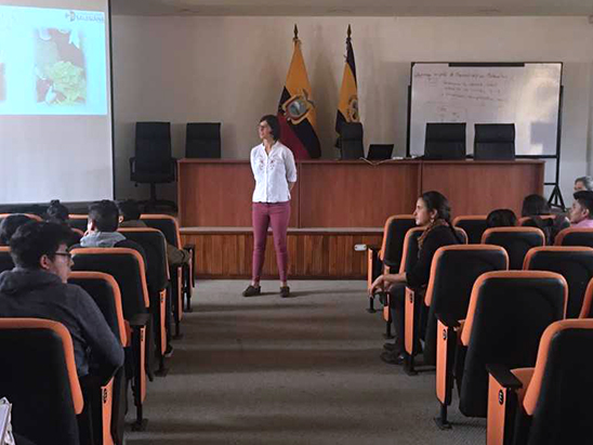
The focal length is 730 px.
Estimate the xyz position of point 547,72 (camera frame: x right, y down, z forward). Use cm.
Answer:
(360, -216, 1061)

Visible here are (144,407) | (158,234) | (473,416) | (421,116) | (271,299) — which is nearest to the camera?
(473,416)

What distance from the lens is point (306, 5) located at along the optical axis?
9.74 meters

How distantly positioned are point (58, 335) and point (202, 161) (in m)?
5.20

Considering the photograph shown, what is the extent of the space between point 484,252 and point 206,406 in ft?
5.38

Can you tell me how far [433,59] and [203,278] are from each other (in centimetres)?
545

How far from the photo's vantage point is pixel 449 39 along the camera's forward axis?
1071 cm

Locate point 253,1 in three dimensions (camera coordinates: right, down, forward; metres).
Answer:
(-0.56, -2.87, 9.49)

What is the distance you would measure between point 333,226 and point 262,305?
1595 millimetres

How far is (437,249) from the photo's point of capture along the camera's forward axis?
388 centimetres

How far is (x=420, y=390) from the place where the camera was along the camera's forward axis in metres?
4.09

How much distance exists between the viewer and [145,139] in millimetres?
10254

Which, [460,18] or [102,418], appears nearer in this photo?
[102,418]

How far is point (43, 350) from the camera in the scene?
2161mm

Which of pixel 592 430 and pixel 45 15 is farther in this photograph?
pixel 45 15

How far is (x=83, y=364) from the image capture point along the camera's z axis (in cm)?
267

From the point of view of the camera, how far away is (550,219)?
5592 millimetres

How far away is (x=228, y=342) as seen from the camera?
497 cm

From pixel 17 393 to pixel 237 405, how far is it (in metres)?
1.72

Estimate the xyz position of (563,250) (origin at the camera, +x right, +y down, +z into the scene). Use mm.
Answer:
(1354, 144, 3734)

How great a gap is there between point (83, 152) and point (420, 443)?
19.4 ft

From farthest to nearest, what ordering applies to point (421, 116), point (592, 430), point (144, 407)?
point (421, 116)
point (144, 407)
point (592, 430)

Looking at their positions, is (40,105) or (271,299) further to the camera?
(40,105)
